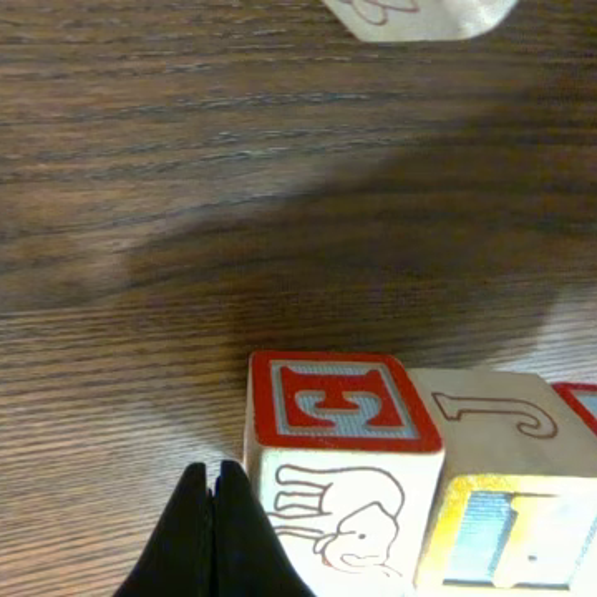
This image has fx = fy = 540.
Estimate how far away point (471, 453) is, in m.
0.088
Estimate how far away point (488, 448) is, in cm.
8.9
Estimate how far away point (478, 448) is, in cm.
8.9
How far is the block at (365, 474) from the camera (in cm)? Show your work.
Actual span ≈ 2.9 cm
Endpoints: (251, 474), (436, 474)
Span in pixels = 436 − 251 = 185 px
Depth = focal length × actual span ÷ span in pixels = 540 × 2.9 ÷ 185 = 8.5 cm
